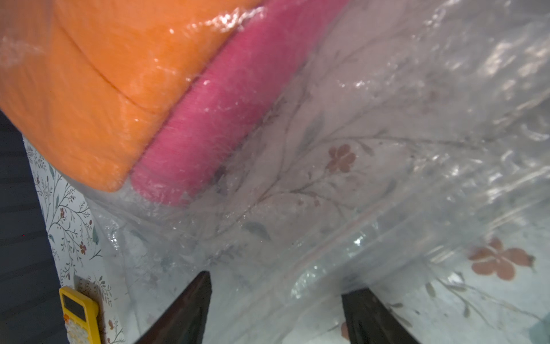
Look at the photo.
Q1. how much distance between gripper fingers and the deep pink-red garment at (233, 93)
A) 0.024 m B) 0.046 m C) 0.087 m
A1. C

